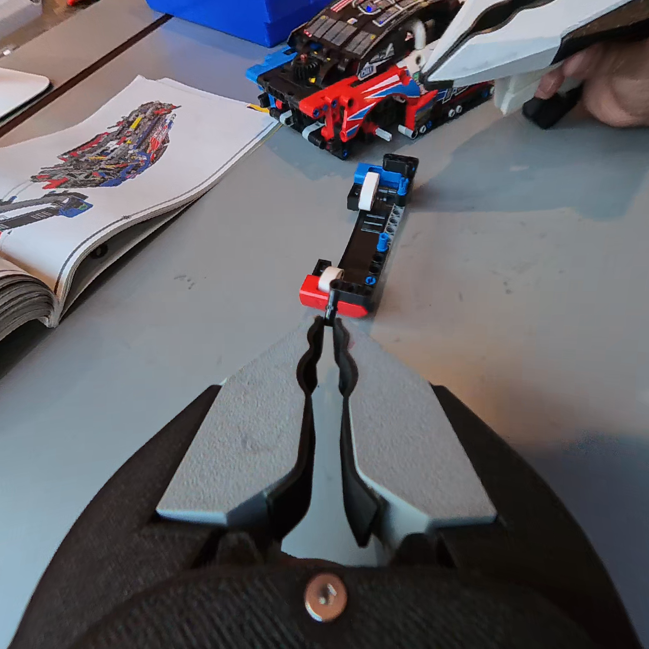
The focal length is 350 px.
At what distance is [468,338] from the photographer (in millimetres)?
191

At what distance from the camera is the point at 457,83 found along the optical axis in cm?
20.2

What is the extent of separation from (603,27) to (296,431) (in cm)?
23.9

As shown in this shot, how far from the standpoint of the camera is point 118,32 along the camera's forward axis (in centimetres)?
51.4

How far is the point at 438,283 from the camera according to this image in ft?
0.70

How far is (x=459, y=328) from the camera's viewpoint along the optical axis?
0.20 metres

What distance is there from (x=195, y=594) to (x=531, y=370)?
0.18 m

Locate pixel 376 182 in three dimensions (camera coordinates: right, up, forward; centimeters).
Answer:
(3.6, 9.2, 24.2)

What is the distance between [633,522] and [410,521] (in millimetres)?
140

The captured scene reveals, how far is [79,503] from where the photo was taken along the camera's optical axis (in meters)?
0.16

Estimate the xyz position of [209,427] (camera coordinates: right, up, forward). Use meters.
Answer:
(-0.027, -0.025, 0.081)

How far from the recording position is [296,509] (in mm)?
71

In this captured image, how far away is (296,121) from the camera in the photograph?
30.6 centimetres

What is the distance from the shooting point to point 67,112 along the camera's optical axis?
0.40m

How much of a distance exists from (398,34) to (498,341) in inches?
9.03

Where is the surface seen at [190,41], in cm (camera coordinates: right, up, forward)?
(-16.4, 34.6, 47.0)
